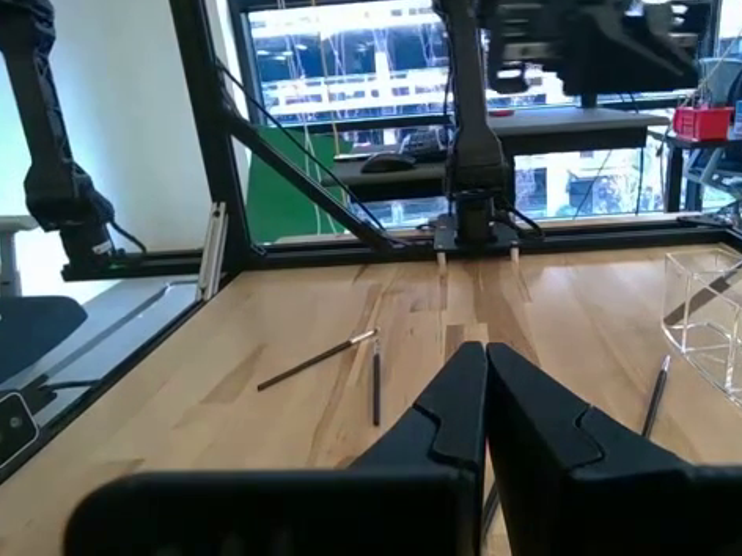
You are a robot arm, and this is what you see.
Distance between end-effector fingertips and the dark pencil-like stick at (359,338)?
A) 2117 mm
B) 968 mm
C) 202 mm
D) 442 mm
-> D
